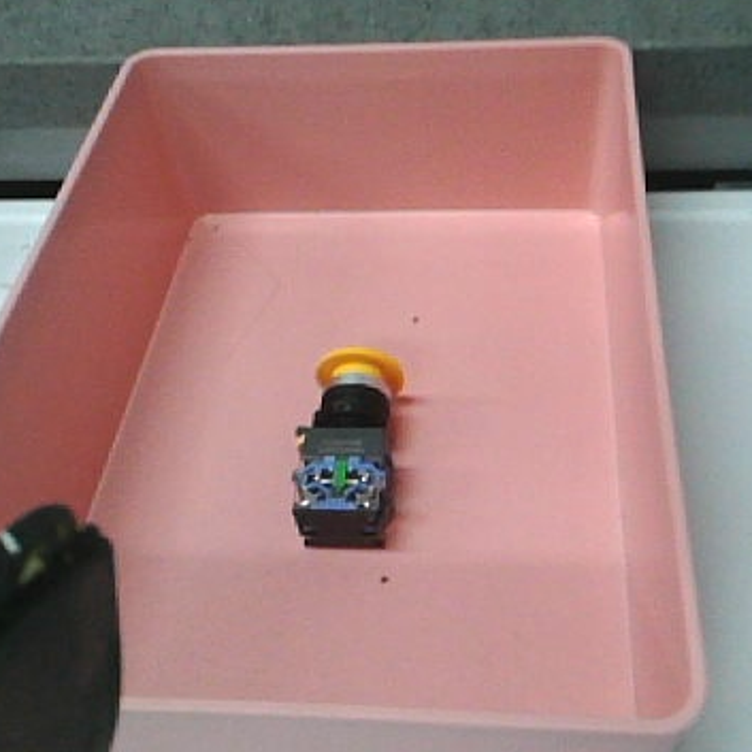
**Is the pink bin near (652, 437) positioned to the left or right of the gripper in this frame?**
Going by the photo, right.

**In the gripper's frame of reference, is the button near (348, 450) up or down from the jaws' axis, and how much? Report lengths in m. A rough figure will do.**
The up/down move of the end effector in its own frame that lines it up with the button near (348, 450) is 0.13 m down.

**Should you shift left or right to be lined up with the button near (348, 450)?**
The answer is left.

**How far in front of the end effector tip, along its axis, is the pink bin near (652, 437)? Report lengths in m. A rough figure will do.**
0.20 m forward.

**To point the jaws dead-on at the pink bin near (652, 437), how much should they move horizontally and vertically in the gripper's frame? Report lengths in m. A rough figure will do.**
The gripper should go 0.07 m right and 0.09 m down.

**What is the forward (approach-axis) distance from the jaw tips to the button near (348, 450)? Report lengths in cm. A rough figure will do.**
The button near (348, 450) is 26 cm ahead.

